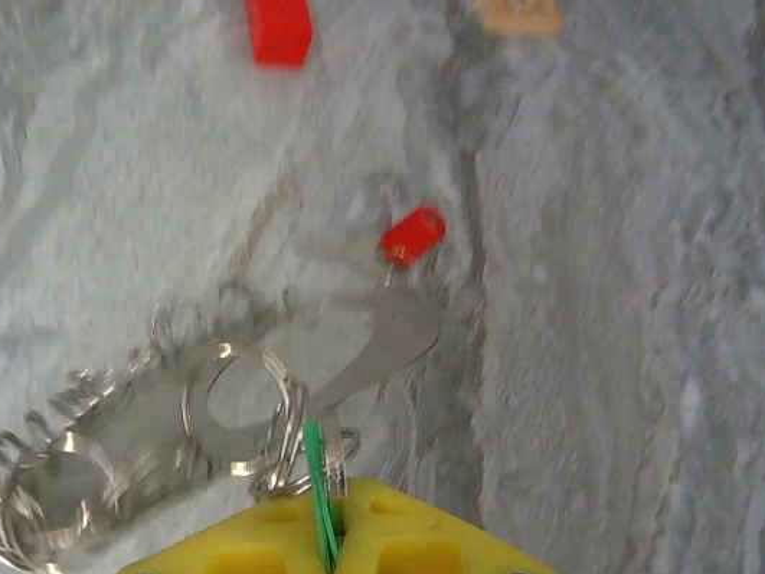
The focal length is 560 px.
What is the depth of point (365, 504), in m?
0.083
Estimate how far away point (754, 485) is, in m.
0.314
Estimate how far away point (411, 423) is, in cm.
27.2
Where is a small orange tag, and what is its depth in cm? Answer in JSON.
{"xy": [506, 10], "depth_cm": 40.3}
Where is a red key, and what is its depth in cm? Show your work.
Position in the image: (417, 234)
Endpoints: (402, 221), (425, 252)
Size in the image = sqrt((425 - 402)^2 + (252 - 221)^2) = 39 px
Real size: about 2.1 cm
Distance = focal length * real size / size in the image = 560 * 2.1 / 39 = 30.2 cm
